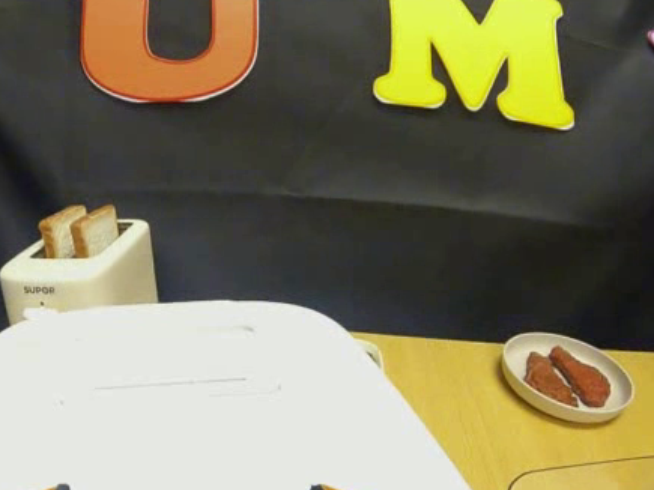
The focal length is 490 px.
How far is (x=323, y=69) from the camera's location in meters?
0.675

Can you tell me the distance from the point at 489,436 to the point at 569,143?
541 millimetres

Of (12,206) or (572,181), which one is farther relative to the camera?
(572,181)

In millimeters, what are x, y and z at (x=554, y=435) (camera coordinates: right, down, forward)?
(275, 226, 467)

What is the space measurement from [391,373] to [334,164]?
0.347 meters

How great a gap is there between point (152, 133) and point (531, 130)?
1.932 ft

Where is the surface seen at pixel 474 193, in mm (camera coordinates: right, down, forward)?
(234, -96, 729)

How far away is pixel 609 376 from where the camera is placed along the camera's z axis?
57.3 cm

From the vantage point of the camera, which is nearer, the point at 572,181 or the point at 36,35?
the point at 36,35

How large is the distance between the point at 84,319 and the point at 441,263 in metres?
0.589

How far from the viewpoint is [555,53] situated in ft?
2.230

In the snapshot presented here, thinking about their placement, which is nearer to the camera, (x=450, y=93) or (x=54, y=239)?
(x=54, y=239)

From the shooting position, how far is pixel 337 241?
0.735 m

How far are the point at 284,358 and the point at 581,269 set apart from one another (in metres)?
0.699

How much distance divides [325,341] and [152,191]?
1.674ft

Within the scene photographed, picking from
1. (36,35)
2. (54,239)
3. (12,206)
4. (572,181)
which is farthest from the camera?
(572,181)

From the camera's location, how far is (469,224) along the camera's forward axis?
0.738 m

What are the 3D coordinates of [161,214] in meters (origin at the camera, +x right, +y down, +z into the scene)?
(-0.247, -0.057, 0.695)

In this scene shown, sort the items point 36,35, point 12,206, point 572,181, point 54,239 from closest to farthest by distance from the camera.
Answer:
1. point 54,239
2. point 36,35
3. point 12,206
4. point 572,181

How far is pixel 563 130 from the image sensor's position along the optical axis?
0.709m

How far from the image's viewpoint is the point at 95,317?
274 millimetres

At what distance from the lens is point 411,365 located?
599mm

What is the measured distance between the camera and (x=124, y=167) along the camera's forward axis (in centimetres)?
66.7
